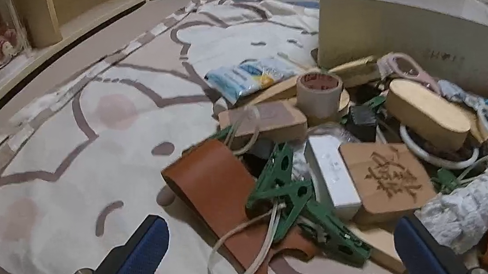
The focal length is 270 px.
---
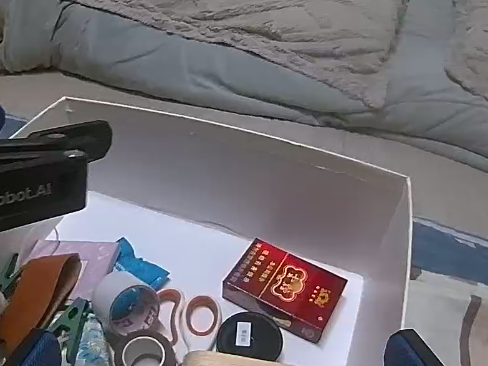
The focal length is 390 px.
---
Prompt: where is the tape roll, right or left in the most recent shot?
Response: Left.

